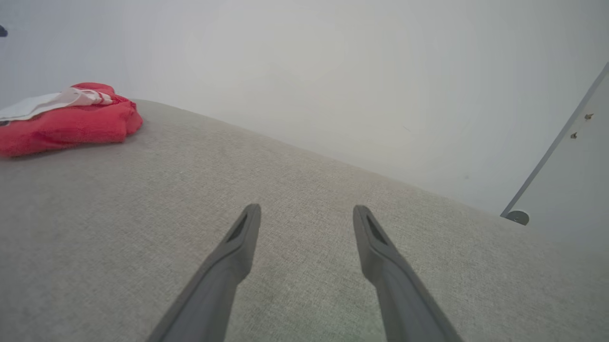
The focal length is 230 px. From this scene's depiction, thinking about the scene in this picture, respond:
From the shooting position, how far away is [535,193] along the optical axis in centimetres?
48.6

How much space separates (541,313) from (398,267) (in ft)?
0.588

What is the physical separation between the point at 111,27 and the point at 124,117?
81.0 centimetres

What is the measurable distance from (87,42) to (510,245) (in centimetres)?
134.0

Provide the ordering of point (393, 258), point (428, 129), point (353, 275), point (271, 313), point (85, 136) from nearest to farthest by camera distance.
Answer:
point (393, 258)
point (271, 313)
point (353, 275)
point (85, 136)
point (428, 129)

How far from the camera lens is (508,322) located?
0.152 m

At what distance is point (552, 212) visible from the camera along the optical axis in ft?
1.588

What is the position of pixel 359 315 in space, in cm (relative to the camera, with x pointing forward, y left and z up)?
(14.4, -3.4, -7.9)

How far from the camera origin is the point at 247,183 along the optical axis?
0.812ft

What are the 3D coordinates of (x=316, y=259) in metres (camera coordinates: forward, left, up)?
(0.175, -0.009, -0.053)

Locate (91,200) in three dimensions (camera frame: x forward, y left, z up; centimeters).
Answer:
(20.0, 18.7, -1.1)

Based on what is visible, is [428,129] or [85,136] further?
[428,129]

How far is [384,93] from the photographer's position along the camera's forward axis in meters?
0.481

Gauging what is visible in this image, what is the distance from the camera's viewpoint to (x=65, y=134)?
251 mm

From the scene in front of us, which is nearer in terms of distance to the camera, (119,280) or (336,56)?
(119,280)

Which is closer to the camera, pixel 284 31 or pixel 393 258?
pixel 393 258

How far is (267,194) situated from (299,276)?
98mm

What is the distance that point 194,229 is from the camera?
185 millimetres

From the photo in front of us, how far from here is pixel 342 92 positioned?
52.0 centimetres

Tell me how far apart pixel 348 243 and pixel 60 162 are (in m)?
0.313

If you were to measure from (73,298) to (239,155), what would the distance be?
0.209 m

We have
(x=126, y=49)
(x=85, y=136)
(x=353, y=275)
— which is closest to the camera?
(x=353, y=275)

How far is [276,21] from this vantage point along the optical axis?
1.688 ft
